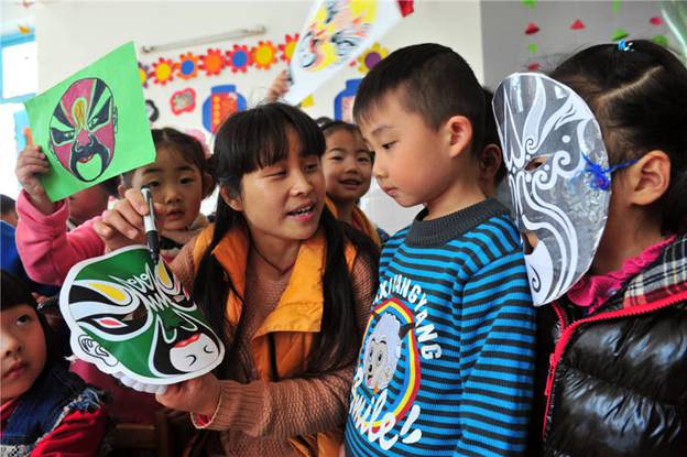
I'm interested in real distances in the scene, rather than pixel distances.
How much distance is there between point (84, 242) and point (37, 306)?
0.76 feet

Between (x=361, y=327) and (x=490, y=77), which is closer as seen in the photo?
(x=361, y=327)

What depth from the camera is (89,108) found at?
910 millimetres

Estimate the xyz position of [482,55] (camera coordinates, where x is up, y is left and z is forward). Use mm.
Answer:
(940, -757, 2951)

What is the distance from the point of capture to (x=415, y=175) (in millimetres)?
825

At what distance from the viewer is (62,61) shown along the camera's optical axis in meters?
3.83

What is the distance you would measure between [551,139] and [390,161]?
0.24m

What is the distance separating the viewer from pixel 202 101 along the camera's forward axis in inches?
143

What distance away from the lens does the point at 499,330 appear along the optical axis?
71 centimetres

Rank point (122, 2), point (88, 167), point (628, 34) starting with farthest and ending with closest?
point (122, 2) → point (628, 34) → point (88, 167)

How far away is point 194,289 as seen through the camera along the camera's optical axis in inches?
41.2

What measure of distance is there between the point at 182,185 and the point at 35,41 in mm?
3241

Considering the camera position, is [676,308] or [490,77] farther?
[490,77]

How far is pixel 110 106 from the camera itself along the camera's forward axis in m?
0.88

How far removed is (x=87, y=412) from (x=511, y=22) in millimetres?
2887

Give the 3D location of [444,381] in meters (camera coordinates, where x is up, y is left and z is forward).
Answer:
(-0.22, -0.14, 0.77)

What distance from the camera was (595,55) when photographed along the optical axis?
0.72m

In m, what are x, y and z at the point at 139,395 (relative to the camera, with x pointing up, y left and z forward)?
(-0.40, 0.49, 1.30)

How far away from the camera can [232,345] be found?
1.02 meters

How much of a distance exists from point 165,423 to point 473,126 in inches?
29.9

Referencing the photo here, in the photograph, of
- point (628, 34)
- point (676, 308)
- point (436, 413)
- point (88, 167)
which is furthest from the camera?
point (628, 34)

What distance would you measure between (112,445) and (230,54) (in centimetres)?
298
